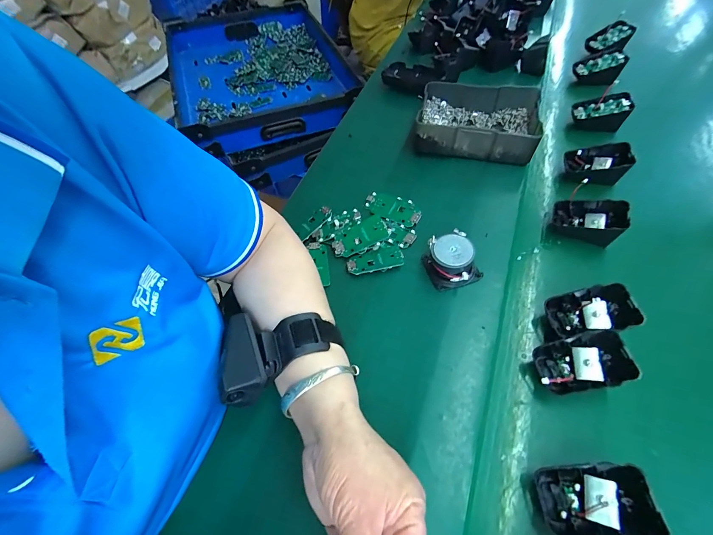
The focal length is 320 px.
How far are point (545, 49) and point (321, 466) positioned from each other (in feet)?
2.225

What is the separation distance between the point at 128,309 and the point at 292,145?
68.3 cm

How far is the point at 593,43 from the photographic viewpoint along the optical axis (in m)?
0.571

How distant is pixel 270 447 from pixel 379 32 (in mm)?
1245

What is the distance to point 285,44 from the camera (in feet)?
3.448

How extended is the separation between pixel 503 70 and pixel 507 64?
0.019 metres

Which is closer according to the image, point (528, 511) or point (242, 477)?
point (528, 511)

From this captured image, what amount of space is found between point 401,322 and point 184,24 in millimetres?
1173

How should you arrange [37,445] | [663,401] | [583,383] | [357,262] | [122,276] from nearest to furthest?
[37,445] → [122,276] → [583,383] → [357,262] → [663,401]

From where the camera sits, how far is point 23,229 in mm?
139

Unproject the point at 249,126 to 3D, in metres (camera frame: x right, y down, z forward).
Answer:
(-0.246, -0.324, 0.743)

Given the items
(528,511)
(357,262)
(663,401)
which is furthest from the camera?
(663,401)

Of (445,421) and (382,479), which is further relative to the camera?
(445,421)

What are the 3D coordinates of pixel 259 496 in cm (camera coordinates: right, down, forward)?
(-8.4, 19.8, 27.9)

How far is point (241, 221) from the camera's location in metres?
0.278

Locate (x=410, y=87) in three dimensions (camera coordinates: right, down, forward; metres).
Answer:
(0.093, -0.309, 0.555)

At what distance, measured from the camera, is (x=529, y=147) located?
41.1cm

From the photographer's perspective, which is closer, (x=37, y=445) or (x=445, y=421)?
(x=37, y=445)

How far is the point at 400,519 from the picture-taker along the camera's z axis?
0.187m

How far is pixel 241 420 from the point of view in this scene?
0.984 feet

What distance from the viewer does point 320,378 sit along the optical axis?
236 millimetres

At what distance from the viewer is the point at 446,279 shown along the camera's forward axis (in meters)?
0.348

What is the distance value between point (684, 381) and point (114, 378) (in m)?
0.897
